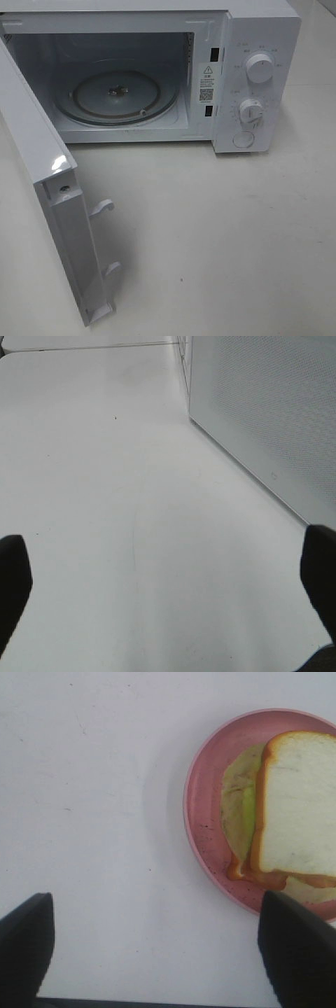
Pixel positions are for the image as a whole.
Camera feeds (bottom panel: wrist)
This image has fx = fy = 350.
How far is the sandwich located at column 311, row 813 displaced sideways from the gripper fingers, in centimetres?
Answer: right by 13.8
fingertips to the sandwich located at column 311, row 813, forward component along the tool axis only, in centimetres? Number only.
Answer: 18.7
